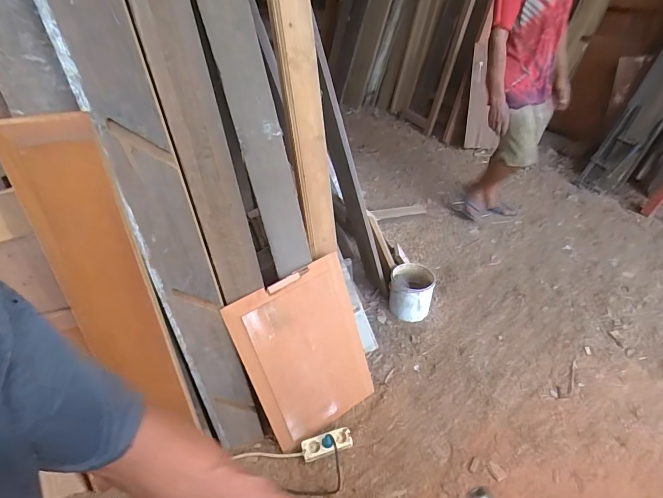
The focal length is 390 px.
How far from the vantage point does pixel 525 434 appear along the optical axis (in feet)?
4.141

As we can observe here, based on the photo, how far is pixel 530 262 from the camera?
6.378 feet

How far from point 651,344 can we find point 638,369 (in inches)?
6.00

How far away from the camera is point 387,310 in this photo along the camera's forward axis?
1.689 metres

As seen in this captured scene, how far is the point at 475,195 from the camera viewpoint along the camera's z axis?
7.414ft

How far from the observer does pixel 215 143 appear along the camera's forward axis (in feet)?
2.774

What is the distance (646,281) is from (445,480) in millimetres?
1329

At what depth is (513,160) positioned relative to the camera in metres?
1.901

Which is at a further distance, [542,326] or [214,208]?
[542,326]

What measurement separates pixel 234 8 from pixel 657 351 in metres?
1.813

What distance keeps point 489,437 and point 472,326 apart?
0.471m

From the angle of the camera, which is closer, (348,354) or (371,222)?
(348,354)

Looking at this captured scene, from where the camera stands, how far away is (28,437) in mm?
273

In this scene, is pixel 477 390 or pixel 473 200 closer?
pixel 477 390

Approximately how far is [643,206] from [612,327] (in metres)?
0.985

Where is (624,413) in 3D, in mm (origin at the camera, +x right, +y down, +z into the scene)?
(975, 545, 1291)

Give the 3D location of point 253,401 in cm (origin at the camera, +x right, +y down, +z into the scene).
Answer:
(-23.7, 46.1, 117.5)

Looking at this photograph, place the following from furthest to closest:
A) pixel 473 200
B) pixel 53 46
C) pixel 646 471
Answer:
1. pixel 473 200
2. pixel 646 471
3. pixel 53 46

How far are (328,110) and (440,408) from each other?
1.052m

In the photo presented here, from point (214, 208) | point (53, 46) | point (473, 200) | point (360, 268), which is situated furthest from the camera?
point (473, 200)

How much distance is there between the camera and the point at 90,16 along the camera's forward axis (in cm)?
63.2

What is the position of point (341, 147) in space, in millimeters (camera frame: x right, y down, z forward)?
(34, -326, 1247)

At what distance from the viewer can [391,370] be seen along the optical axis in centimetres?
145.7
